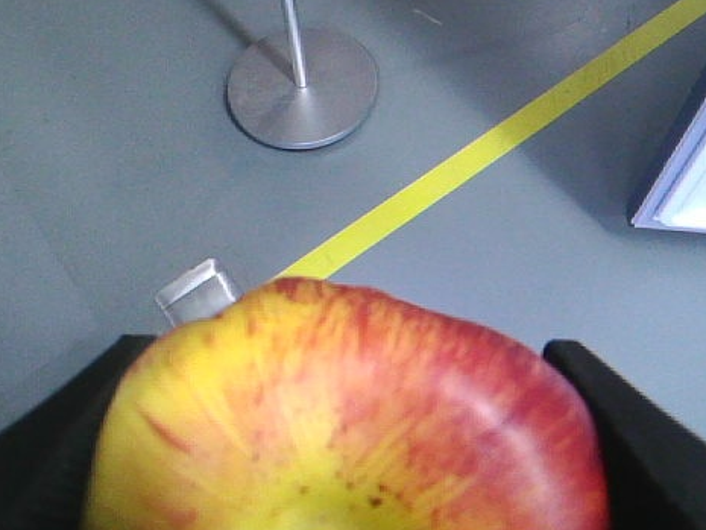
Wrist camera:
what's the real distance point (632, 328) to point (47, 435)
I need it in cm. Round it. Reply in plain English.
In the real scene, point (632, 328) and point (47, 435) are separated by 117 centimetres, point to point.
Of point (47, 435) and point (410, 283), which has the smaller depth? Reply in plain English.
Of point (47, 435) and point (410, 283), the camera is closer to point (47, 435).
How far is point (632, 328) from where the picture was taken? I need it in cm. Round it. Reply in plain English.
From the lens, point (632, 328) is about 116 centimetres away.
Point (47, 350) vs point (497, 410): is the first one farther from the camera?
Yes.
